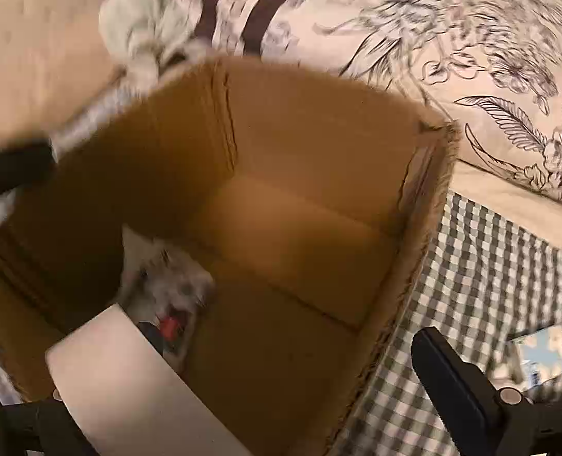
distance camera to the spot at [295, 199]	334mm
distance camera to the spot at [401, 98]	201mm
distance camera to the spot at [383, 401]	218mm
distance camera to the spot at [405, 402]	216mm
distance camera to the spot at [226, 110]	299mm
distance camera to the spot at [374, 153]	244mm
